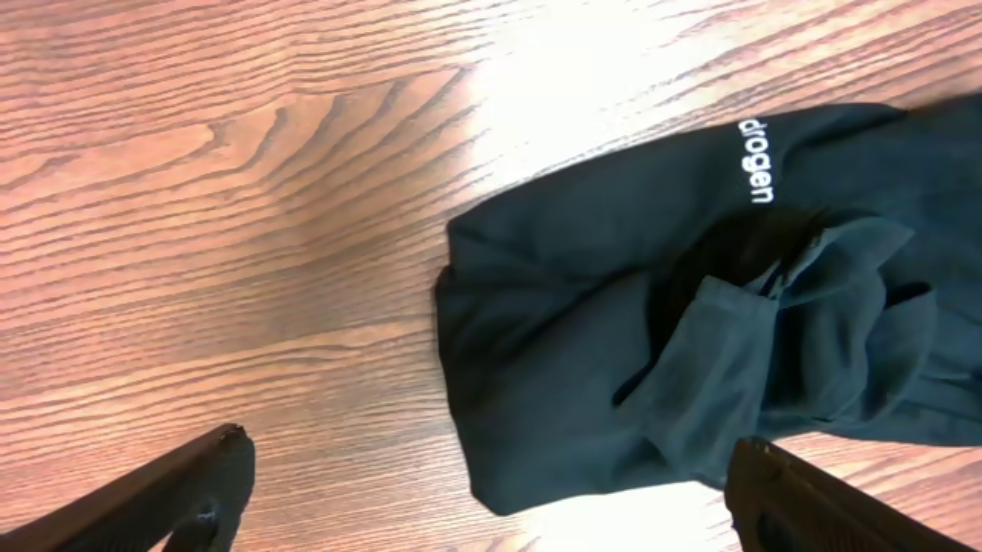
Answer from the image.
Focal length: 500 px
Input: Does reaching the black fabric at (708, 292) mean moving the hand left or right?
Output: Right, that's it.
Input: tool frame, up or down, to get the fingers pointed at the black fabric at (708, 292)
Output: It's down in the gripper's frame.
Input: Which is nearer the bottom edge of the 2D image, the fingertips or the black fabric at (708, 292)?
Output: The fingertips are nearer the bottom of the 2D image than the black fabric at (708, 292).
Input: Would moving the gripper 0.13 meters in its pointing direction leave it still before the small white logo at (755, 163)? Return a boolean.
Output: true
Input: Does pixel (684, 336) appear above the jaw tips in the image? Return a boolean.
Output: True.
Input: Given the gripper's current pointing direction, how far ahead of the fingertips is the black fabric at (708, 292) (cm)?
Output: Close to 11.9 centimeters.
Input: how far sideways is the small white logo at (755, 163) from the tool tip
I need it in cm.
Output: From here, 13.0 centimeters to the right.
